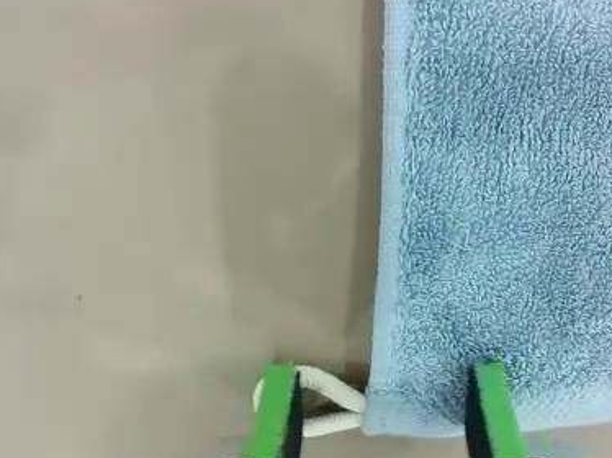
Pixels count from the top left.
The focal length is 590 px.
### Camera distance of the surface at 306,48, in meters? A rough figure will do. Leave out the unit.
0.13

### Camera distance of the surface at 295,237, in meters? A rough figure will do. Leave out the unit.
0.14

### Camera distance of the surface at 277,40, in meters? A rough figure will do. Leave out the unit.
0.13

